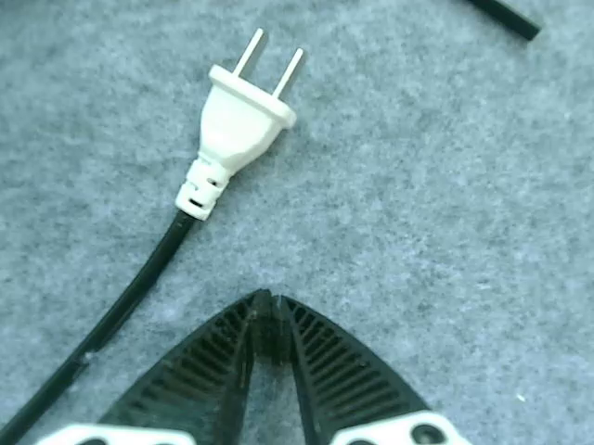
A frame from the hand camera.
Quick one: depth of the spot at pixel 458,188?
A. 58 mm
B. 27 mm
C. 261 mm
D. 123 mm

D.

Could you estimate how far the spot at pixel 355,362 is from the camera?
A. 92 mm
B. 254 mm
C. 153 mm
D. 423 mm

A.

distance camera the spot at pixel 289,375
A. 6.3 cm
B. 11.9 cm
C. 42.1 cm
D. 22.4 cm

B.

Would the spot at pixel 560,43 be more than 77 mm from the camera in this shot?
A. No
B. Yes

B.

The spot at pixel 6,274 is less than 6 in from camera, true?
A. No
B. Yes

B.

